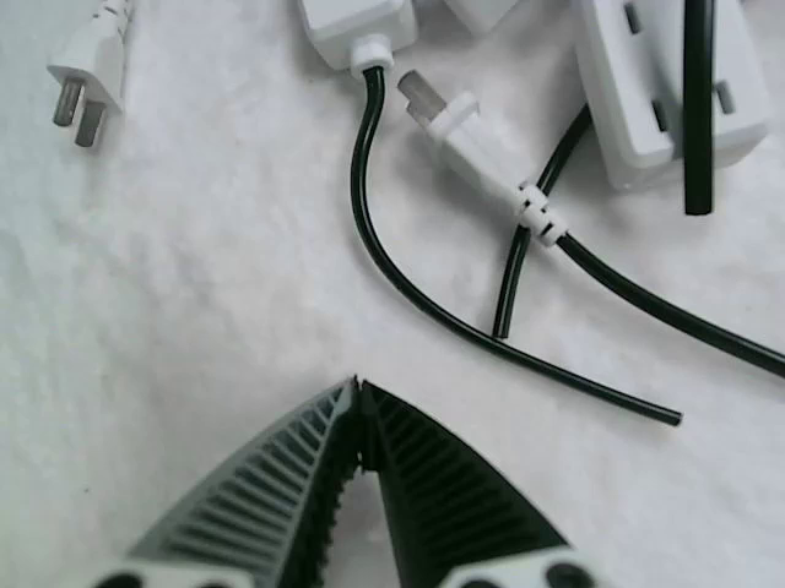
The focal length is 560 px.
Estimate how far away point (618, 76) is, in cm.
10.9
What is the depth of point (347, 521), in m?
0.131
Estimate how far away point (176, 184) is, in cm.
15.0
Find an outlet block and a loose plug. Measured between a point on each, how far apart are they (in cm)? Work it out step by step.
Outlet block: pixel (669, 80), depth ≈ 10.7 cm
Loose plug: pixel (90, 75), depth ≈ 14.2 cm
Offset across the image ≈ 13.0 cm
Depth offset = 14.2 - 10.7 = 3.5 cm
Total distance = √(offset across the image² + depth offset²) = √(13.0² + 3.5²) = 13.5 cm
